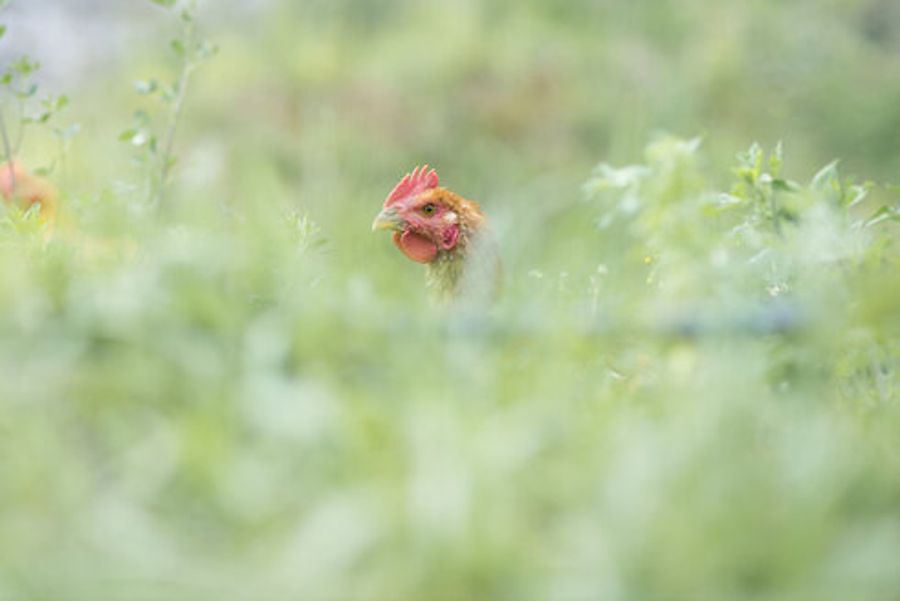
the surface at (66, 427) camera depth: 59.5 cm
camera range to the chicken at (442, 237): 93.2 cm
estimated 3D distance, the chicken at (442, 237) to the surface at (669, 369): 33.8 cm
